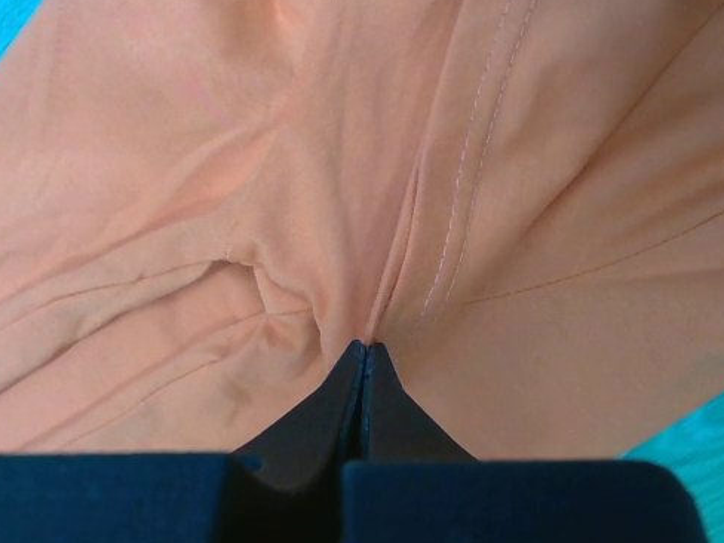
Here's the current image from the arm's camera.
Question: What's the distance from my viewpoint to the spot at pixel [591, 245]? In millimeters, please.
Answer: 161 millimetres

Question: Estimate how far from the lens the spot at pixel [106, 432] is. In millimeters, please.
Answer: 198 millimetres

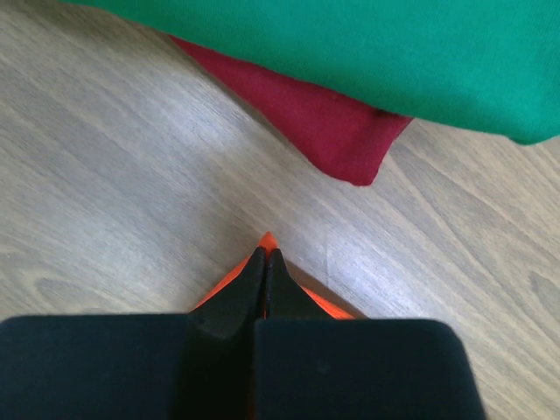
Question: What's the distance from my viewpoint to the spot at pixel [415, 135]? In millimeters, please.
Answer: 181 millimetres

Question: Estimate how far from the lens the spot at pixel [311, 160] is. In millimeters, please.
Answer: 132 millimetres

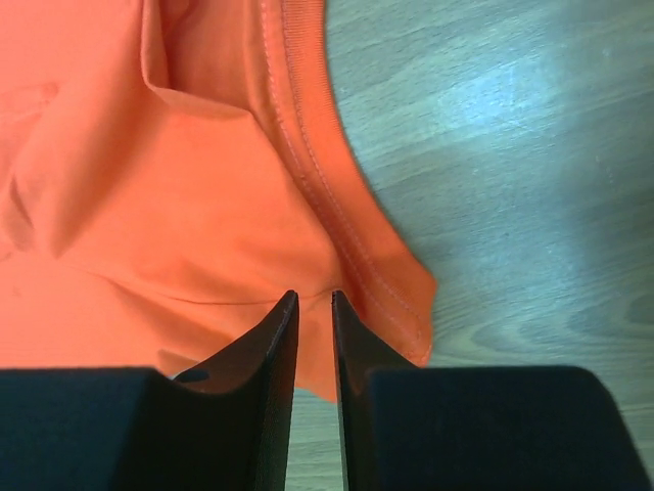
Question: What's the distance from my viewpoint to the spot at pixel [568, 170]? In millimeters, please.
Answer: 165 millimetres

Question: Estimate how far from the lens the spot at pixel [439, 31] is. In millimeters, please.
Answer: 165 millimetres

